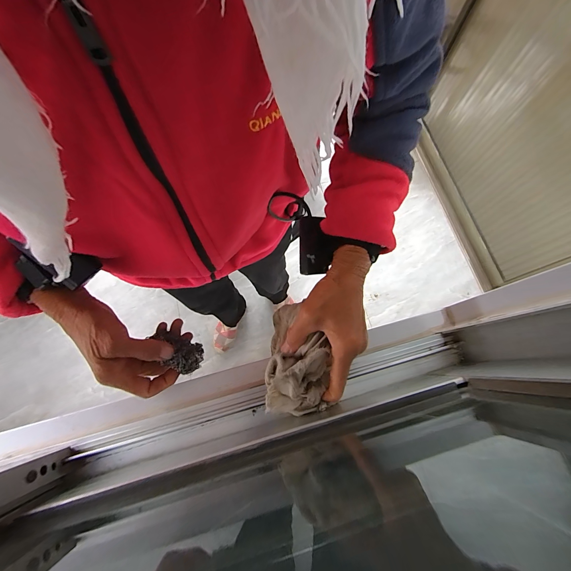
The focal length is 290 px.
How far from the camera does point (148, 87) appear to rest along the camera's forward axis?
0.149m

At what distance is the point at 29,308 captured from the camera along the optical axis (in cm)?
29.7

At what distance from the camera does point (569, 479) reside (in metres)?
1.130

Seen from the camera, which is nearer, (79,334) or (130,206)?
(130,206)

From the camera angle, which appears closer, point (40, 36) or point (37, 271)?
point (40, 36)

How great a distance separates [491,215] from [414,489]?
136.7 centimetres

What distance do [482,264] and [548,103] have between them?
63.1cm

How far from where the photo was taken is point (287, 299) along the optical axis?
1276mm

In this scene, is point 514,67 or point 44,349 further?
point 44,349

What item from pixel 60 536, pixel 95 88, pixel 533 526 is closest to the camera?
pixel 95 88

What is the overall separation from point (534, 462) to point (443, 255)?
3.188 feet

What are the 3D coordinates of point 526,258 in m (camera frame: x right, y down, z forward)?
(0.976, -0.107, 1.159)

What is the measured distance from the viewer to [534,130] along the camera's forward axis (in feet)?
3.484

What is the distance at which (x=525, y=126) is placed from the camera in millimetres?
1086

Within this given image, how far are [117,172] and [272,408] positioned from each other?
243 mm

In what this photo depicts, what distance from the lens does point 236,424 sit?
1.060ft

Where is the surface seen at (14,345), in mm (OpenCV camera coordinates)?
(-1189, 264, 1257)

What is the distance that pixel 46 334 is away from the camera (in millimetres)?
1305

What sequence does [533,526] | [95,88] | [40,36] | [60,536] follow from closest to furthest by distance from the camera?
[40,36] → [95,88] → [60,536] → [533,526]

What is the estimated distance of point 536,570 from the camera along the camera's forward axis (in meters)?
1.253

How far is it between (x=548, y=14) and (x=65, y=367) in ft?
7.327

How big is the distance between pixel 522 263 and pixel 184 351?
1390mm

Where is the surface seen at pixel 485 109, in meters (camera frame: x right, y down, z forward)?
(0.837, -0.738, 1.200)
